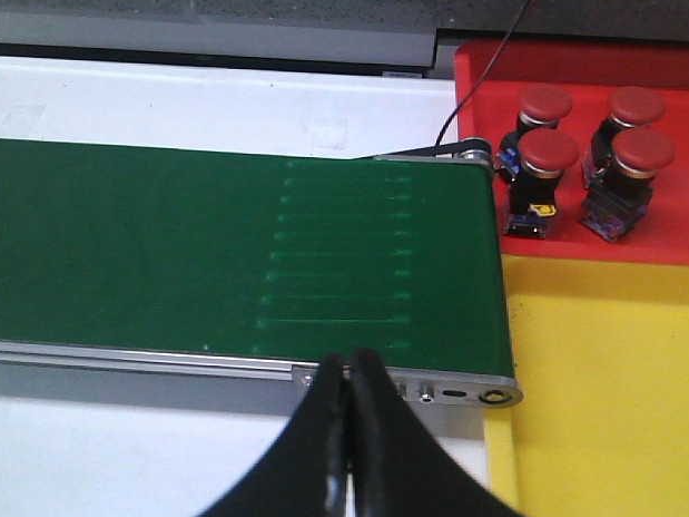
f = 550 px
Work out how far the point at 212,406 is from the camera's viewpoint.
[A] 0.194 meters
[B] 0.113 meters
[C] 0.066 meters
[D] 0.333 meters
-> [D] 0.333 meters
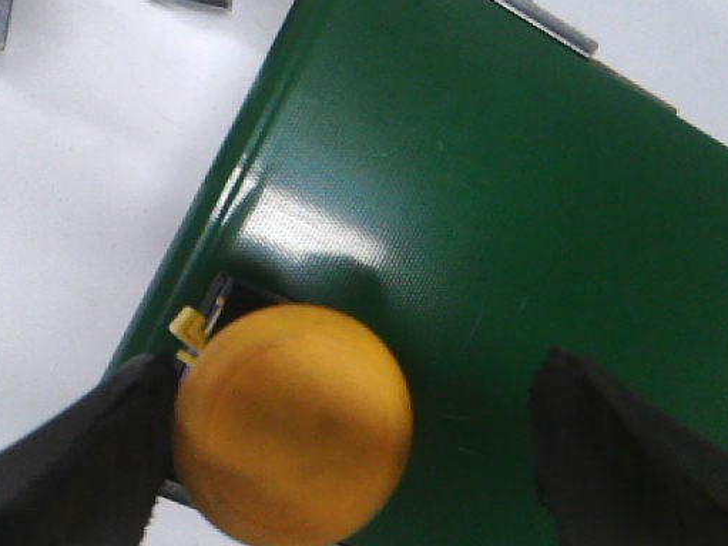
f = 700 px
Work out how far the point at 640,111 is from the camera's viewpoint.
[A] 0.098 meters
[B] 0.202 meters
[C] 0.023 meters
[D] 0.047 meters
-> [B] 0.202 meters
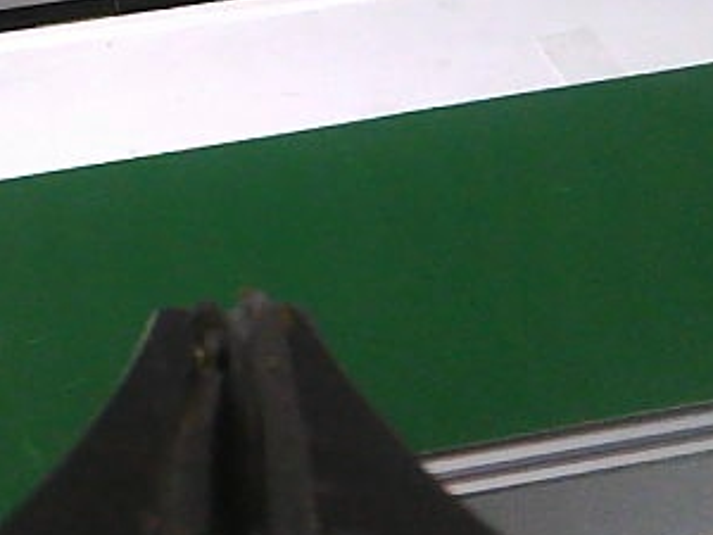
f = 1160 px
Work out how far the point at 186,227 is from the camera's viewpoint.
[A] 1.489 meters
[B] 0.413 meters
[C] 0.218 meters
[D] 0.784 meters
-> [B] 0.413 meters
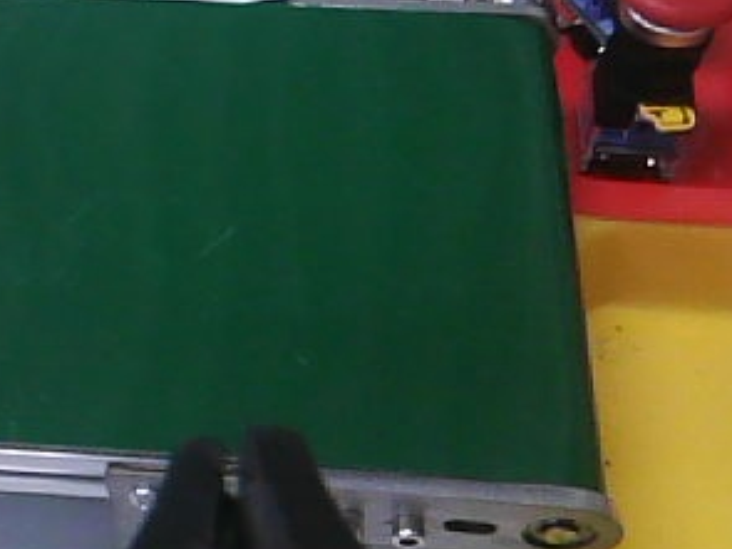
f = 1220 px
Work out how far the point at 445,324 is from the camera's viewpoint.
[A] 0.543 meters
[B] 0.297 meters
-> [B] 0.297 meters
